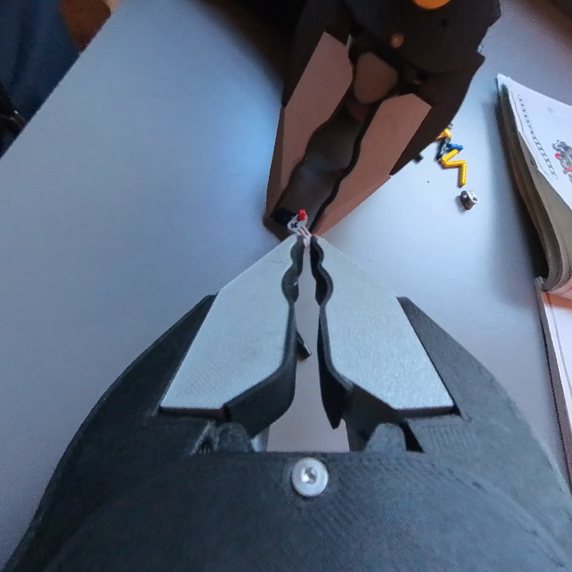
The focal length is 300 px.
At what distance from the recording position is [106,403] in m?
0.070

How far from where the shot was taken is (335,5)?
0.142 meters

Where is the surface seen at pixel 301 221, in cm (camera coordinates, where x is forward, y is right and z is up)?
(17.9, 1.0, 4.0)

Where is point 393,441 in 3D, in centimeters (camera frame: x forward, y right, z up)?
(5.8, 2.1, -2.9)

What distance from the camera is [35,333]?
0.155 metres

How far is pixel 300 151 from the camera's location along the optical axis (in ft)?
0.550

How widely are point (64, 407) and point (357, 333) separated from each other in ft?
0.463

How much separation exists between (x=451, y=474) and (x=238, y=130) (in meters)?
0.231

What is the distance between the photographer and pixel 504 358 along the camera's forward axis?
7.82 inches

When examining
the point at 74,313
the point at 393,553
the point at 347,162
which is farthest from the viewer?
the point at 347,162

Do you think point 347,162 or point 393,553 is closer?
point 393,553

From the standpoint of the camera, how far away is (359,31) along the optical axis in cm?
14.9

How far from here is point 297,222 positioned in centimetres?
17.9

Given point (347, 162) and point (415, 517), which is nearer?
point (415, 517)

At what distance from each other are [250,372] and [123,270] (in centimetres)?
13.0

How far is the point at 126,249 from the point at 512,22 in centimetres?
56.0

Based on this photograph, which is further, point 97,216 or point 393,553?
point 97,216

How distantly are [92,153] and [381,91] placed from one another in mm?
180

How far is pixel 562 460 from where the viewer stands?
0.183 metres

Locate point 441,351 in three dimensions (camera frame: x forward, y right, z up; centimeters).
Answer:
(7.6, 4.0, -1.6)

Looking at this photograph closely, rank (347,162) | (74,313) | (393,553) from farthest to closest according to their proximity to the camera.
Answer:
(347,162), (74,313), (393,553)

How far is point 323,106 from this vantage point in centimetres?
15.8

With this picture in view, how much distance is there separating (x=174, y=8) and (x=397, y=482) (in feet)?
1.141
